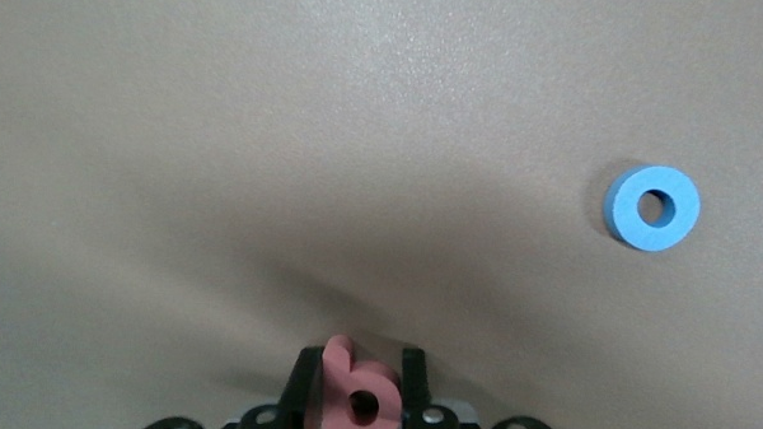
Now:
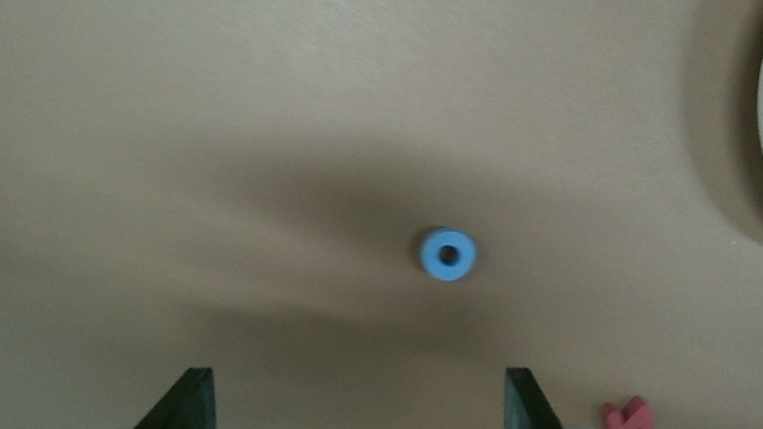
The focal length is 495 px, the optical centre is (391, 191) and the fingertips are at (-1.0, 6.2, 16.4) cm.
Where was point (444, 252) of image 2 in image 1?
[648, 204]
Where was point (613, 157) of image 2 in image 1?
out of view
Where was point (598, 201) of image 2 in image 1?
out of view
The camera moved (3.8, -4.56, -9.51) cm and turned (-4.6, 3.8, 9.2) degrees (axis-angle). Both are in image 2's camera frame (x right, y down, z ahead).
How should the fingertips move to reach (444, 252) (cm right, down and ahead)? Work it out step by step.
Match in image 1: (648, 204)
Lens distortion: small
Without the rotation = (648, 204) rotated by (4.6, -3.8, -9.2) degrees = (604, 127)
Parallax in x = 604 - 444 = 160 px
Pixels from centre = 604 - 391 = 213 px
Depth = (focal length * move right - pixels from centre * move ahead) / parallax = (495 * 3.8 - 213 * (-9.51)) / 160 = (1881 - (-2025.63)) / 160 = 3906.63 / 160 = 24.4 cm
Right of the camera = (x - centre x) * depth / focal length = (444 - 391) * 24.4 / 495 = 2.6 cm
Down from the camera = (y - centre y) * depth / focal length = (252 - 191) * 24.4 / 495 = 3.0 cm
Offset = (right, down, depth) - fingertips = (2.6, 3.0, 24.4) - (-1.0, 6.2, 16.4) = (3.6, -3.2, 8.0) cm
Would the fingertips close on that exact spot? no
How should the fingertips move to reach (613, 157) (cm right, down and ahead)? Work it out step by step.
Match in image 1: out of view, so can't triangulate
Estimated depth ~ 23.8 cm
Right of the camera = (x - centre x) * depth / focal length = (613 - 391) * 23.8 / 495 = 10.7 cm
Down from the camera = (y - centre y) * depth / focal length = (157 - 191) * 23.8 / 495 = -1.6 cm
Offset = (right, down, depth) - fingertips = (10.7, -1.6, 23.8) - (-1.0, 6.2, 16.4) = (11.7, -7.8, 7.4) cm
Would the fingertips close on that exact spot? no
